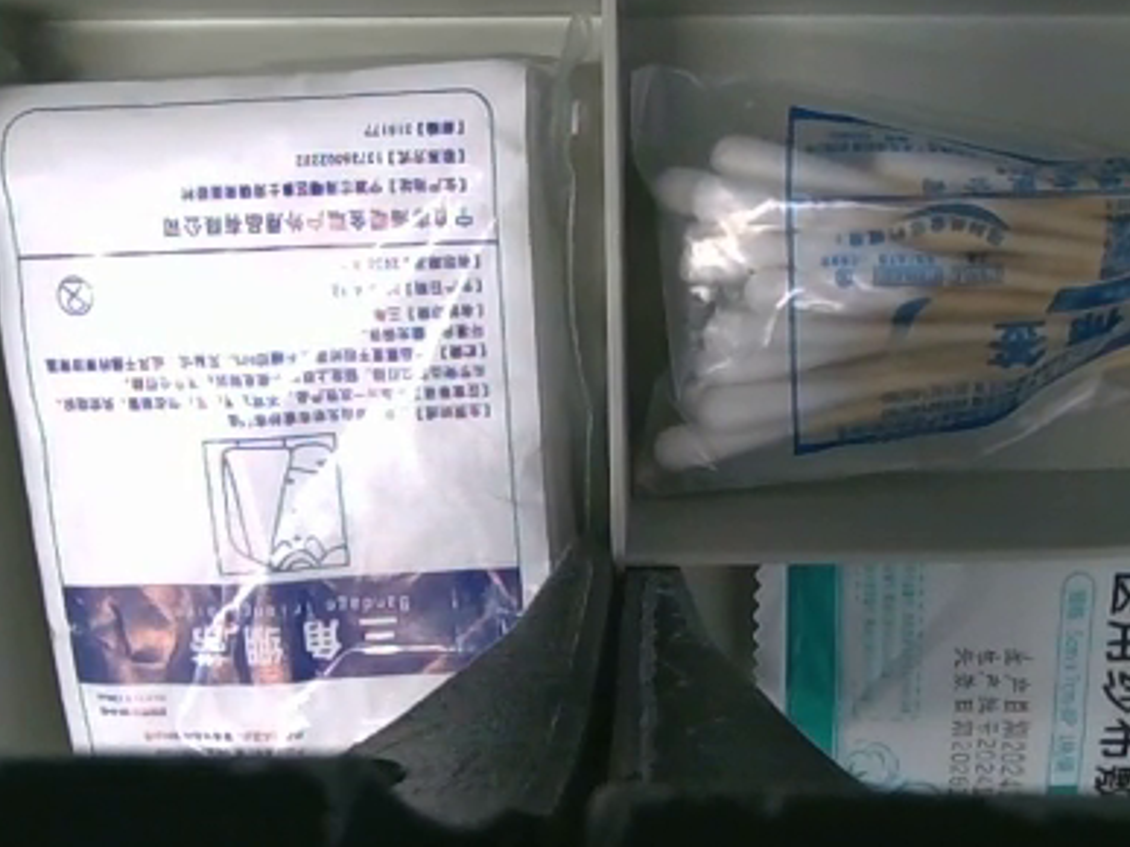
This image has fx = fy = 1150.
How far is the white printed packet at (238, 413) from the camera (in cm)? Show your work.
Real span ≈ 6.4 cm
Edge pixels: (20, 426), (541, 397)
Span in pixels = √((541 - 20)² + (426 - 397)²) = 522 px
Depth = focal length × real span / span in pixels = 1150 × 6.4 / 522 = 14.1 cm
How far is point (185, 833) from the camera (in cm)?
3.3
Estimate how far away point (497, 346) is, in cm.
13.8
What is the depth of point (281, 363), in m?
0.137
